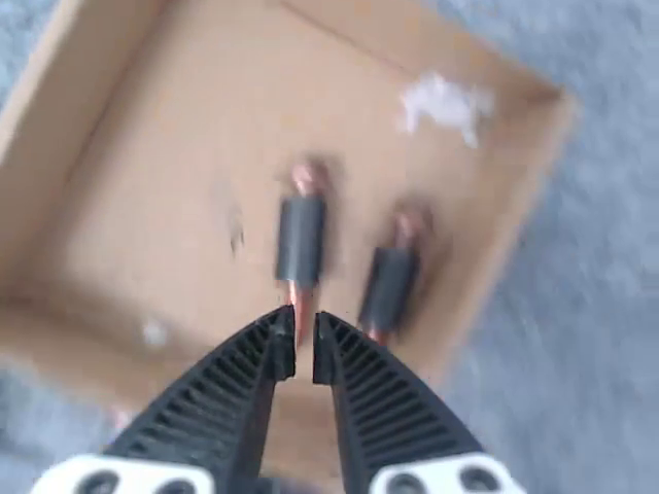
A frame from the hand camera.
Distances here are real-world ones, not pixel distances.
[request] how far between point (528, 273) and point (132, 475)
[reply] Close to 17.1cm.
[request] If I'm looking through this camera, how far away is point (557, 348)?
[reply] I'd estimate 19.8cm.
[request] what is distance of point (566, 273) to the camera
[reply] Depth: 19.9cm.
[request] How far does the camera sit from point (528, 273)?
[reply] Around 19.8cm.
